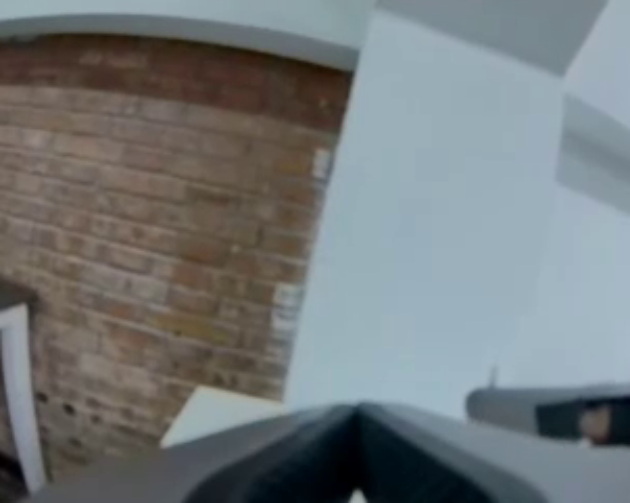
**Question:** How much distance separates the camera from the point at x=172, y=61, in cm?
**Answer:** About 64.7 cm

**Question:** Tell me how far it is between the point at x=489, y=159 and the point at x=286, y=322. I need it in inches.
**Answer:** About 20.9 in

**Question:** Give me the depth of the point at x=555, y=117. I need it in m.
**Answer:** About 0.473 m

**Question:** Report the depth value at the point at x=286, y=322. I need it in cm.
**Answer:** About 69.7 cm

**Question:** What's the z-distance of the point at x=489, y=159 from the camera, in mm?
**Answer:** About 481 mm

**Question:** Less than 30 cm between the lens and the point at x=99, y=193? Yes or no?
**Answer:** No

